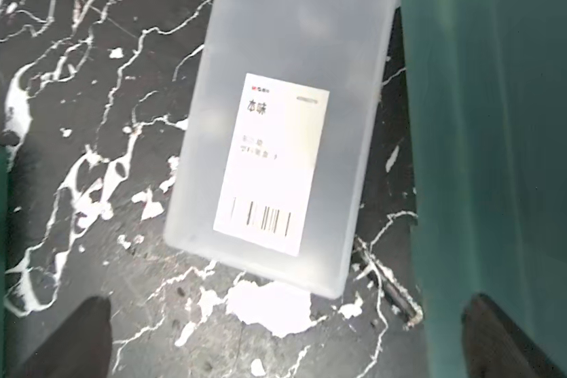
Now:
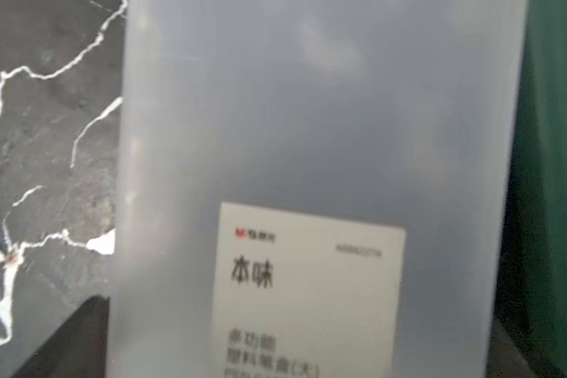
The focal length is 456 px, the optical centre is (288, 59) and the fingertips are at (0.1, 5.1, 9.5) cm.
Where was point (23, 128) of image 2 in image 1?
[150, 59]
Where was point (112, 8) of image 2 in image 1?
out of view
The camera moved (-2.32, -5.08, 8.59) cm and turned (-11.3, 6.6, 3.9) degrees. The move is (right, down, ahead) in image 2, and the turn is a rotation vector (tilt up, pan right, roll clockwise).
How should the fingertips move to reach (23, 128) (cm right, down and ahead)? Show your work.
In image 1: (150, 59)
Lens distortion: small
With the camera's turn undone = (150, 59) rotated by (11.3, -6.6, -3.9) degrees = (84, -22)
Disparity in y = -22 - 128 = -150 px
Pixels from centre = -22 - 59 = -81 px
Depth = (focal length · move down - pixels from centre · move ahead) / disparity = (456 · (-5.08) - (-81) · 8.59) / (-150) = (-2316.48 - (-695.79)) / (-150) = -1620.69 / (-150) = 10.8 cm
Right of the camera = (x - centre x) · depth / focal length = (23 - 288) · 10.8 / 456 = -6.3 cm
Down from the camera = (y - centre y) · depth / focal length = (128 - 59) · 10.8 / 456 = 1.6 cm
Offset = (right, down, depth) - fingertips = (-6.3, 1.6, 10.8) - (0.1, 5.1, 9.5) = (-6.4, -3.5, 1.3) cm
Between the fingers? no
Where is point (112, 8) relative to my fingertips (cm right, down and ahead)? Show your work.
In image 1: out of view, so can't triangulate
Depth ≈ 10.8 cm
Right of the camera = (x - centre x) · depth / focal length = (112 - 288) · 10.8 / 456 = -4.2 cm
Down from the camera = (y - centre y) · depth / focal length = (8 - 59) · 10.8 / 456 = -1.2 cm
Offset = (right, down, depth) - fingertips = (-4.2, -1.2, 10.8) - (0.1, 5.1, 9.5) = (-4.3, -6.3, 1.3) cm
Between the fingers? no
